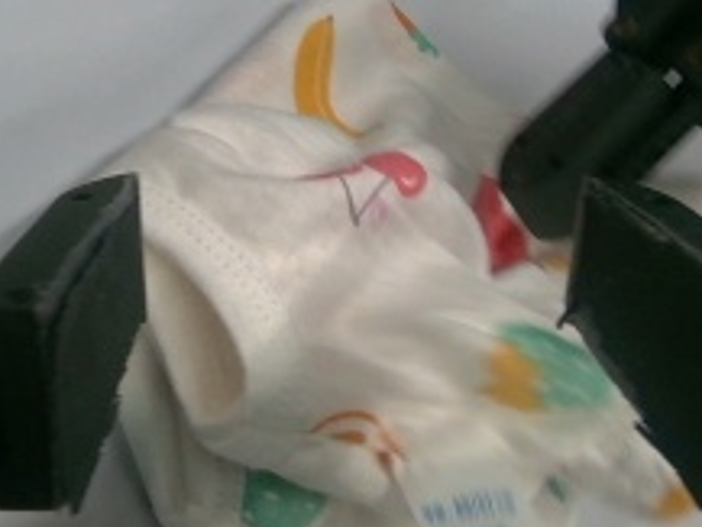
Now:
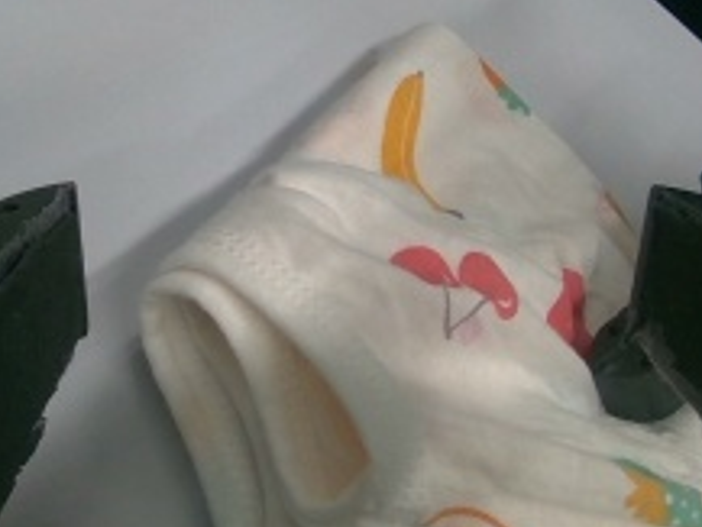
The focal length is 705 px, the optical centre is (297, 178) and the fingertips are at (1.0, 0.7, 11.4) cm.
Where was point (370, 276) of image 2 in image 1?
[263, 199]
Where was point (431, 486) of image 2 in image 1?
[311, 392]
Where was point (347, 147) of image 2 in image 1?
[256, 91]
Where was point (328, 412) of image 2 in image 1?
[216, 333]
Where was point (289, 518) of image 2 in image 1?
[192, 437]
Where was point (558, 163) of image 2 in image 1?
[473, 93]
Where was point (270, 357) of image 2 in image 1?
[164, 288]
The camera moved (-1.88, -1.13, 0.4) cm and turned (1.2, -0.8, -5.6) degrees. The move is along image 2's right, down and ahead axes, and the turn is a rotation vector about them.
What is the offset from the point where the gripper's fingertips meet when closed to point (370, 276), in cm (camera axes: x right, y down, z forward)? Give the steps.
Match in image 1: (263, 199)
Lens distortion: small
With the camera's turn undone = (263, 199) rotated by (-1.2, 0.8, 5.6) degrees = (270, 211)
Disparity in x = 270 - 370 = -100 px
Pixels from centre = 270 - 297 = -27 px
Depth = (focal length · move right - pixels from centre · move ahead) / disparity = (705 · (-1.88) - (-27) · 0.4) / (-100) = (-1325.4 - (-10.8)) / (-100) = -1314.6 / (-100) = 13.1 cm
Right of the camera = (x - centre x) · depth / focal length = (370 - 297) · 13.1 / 705 = 1.4 cm
Down from the camera = (y - centre y) · depth / focal length = (276 - 178) · 13.1 / 705 = 1.8 cm
From the fingertips = (right, down, depth) - fingertips = (1.4, 1.8, 13.1) - (1.0, 0.7, 11.4) = (0.4, 1.1, 1.7) cm
Would closing now pinch that exact spot? maybe
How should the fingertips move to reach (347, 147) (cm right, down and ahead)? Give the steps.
Match in image 1: (256, 91)
Lens distortion: small
With the camera's turn undone = (256, 91) rotated by (-1.2, 0.8, 5.6) degrees = (274, 103)
Disparity in x = 274 - 347 = -73 px
Pixels from centre = 274 - 297 = -23 px
Depth = (focal length · move right - pixels from centre · move ahead) / disparity = (705 · (-1.88) - (-23) · 0.4) / (-73) = (-1325.4 - (-9.2)) / (-73) = -1316.2 / (-73) = 18.0 cm
Right of the camera = (x - centre x) · depth / focal length = (347 - 297) · 18.0 / 705 = 1.3 cm
Down from the camera = (y - centre y) · depth / focal length = (147 - 178) · 18.0 / 705 = -0.8 cm
From the fingertips = (right, down, depth) - fingertips = (1.3, -0.8, 18.0) - (1.0, 0.7, 11.4) = (0.3, -1.5, 6.6) cm
Would closing now pinch that exact spot? no
